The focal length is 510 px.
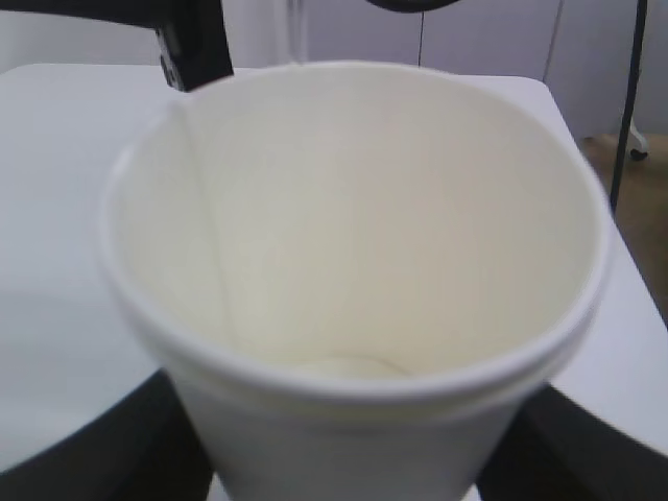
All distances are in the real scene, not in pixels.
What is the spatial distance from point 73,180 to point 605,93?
1.460m

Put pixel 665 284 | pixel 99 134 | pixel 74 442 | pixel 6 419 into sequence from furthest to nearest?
pixel 665 284 → pixel 99 134 → pixel 6 419 → pixel 74 442

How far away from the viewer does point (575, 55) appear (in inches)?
52.97

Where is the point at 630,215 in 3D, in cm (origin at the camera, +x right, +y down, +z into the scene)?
(75.7, -4.6, 132.2)

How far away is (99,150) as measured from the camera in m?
0.347

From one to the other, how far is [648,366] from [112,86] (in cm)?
43.8

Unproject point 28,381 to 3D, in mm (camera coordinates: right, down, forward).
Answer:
(-110, 53, 187)

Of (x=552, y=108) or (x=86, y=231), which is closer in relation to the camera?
(x=86, y=231)

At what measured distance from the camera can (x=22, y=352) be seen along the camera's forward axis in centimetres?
19.7

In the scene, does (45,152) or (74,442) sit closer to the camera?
(74,442)

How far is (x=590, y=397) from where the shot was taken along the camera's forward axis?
183mm

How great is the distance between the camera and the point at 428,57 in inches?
53.14

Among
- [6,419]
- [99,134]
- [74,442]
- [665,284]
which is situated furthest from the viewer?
[665,284]

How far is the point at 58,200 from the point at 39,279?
0.075 meters

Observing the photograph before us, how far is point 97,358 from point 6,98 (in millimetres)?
328

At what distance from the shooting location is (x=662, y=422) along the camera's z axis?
0.179 meters

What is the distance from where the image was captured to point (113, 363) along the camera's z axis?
0.192 meters

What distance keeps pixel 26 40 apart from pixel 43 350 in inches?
18.70

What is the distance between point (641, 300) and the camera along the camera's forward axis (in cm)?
22.3

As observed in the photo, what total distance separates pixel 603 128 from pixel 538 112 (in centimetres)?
127.5

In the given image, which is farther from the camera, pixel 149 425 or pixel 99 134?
pixel 99 134

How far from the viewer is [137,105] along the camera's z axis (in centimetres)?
41.2

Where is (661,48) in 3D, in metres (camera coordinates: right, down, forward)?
(0.911, -0.515, 1.440)
